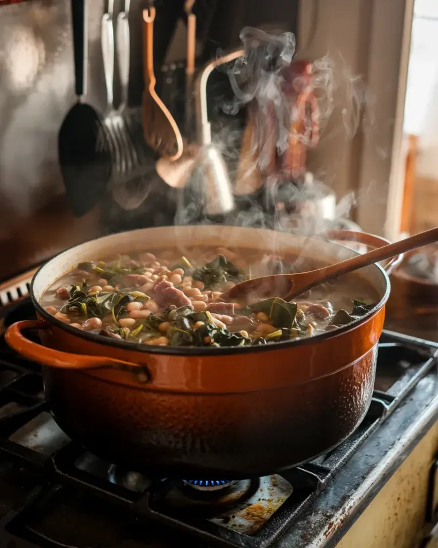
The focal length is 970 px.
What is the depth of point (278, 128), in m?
1.28
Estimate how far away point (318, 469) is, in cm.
81.1
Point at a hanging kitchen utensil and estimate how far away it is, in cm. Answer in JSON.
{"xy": [209, 150], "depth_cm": 117.1}
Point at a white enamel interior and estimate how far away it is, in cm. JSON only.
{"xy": [199, 238], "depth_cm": 100.3}
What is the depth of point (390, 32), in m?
1.26
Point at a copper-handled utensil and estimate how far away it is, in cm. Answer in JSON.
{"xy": [154, 105], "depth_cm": 113.0}
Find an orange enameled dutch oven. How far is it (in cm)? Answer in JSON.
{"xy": [205, 381], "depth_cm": 72.3}
